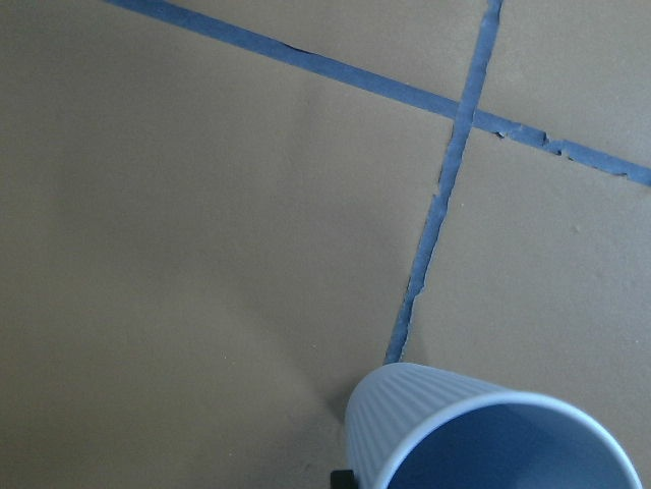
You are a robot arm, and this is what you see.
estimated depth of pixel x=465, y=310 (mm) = 256
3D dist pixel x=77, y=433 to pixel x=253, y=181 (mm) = 153
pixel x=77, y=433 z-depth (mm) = 234
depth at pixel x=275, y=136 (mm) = 244
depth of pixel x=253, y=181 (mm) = 243
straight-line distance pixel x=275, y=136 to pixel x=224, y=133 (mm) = 26
